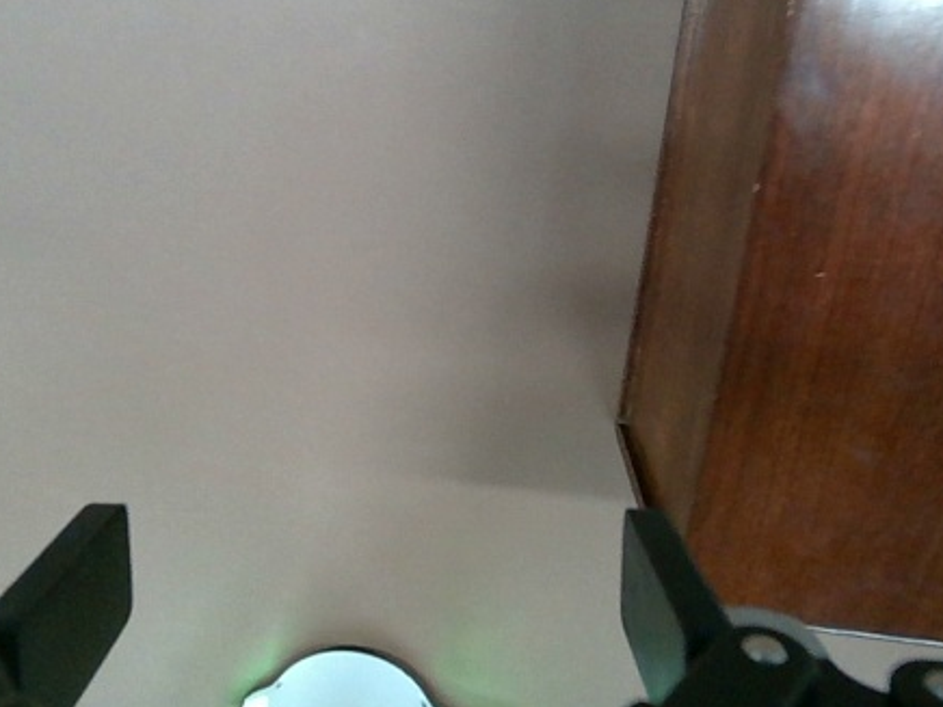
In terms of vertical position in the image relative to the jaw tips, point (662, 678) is further down.
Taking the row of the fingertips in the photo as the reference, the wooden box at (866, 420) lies above it.
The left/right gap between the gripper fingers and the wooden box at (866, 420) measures 22 cm to the right.
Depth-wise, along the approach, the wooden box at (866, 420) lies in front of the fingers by 24 cm.
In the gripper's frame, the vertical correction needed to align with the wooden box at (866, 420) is 5 cm down.
